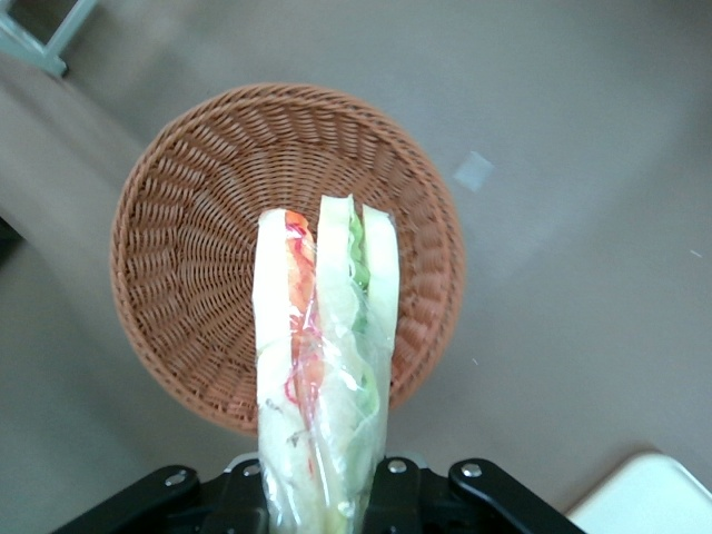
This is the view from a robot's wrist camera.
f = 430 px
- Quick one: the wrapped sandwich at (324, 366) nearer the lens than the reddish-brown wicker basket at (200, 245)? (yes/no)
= yes
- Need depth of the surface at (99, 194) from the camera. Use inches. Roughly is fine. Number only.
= 16
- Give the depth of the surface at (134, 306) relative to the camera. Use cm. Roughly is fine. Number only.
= 37
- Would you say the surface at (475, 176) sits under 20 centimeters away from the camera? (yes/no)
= no
